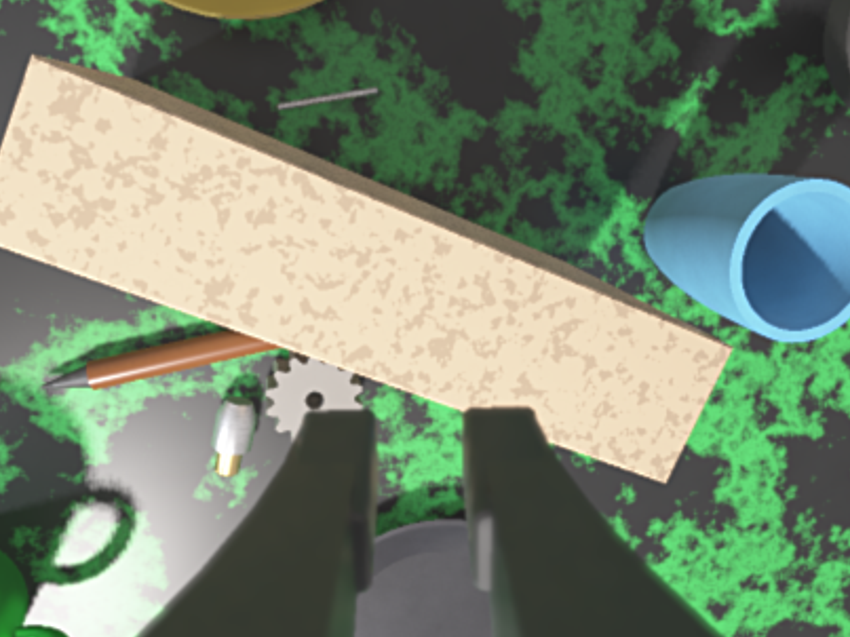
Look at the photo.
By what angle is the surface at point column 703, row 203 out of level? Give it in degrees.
86°

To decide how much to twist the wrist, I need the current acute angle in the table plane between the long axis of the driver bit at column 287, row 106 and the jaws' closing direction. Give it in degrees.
8°

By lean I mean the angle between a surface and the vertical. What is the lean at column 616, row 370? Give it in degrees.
90°

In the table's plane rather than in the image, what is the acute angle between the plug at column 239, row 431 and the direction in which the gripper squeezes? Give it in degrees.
76°

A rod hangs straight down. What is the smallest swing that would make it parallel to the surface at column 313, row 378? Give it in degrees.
90°

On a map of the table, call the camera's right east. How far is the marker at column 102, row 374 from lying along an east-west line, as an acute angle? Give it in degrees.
10°

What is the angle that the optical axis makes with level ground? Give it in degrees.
72°

